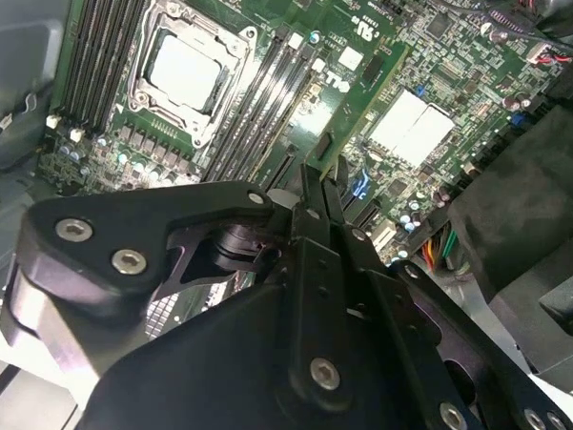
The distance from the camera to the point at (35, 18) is 24.1 cm.
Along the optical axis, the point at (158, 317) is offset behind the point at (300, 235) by 20.1 cm.
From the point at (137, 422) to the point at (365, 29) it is 25.4 cm.
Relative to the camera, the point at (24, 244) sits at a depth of 6.8 cm.
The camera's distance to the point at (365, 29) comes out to 24.3 cm.
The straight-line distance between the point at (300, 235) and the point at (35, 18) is 25.3 cm.
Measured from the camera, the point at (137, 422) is 5.1 cm away.
